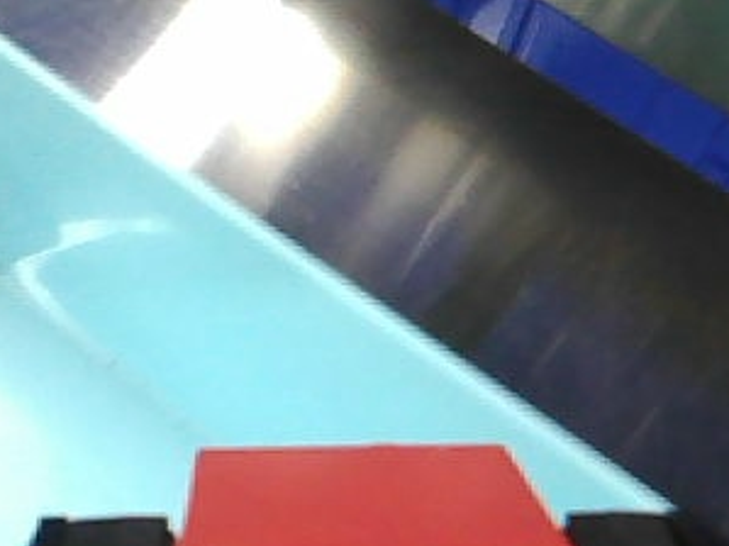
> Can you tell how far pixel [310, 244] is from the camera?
Around 18.4 inches.
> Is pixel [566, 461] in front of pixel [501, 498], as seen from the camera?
No.
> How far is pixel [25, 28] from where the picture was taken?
Around 20.1 inches.
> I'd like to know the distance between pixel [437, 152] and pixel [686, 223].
Around 4.4 inches.
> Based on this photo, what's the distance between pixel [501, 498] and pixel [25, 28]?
Around 17.4 inches.
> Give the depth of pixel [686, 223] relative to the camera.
Around 20.5 inches.
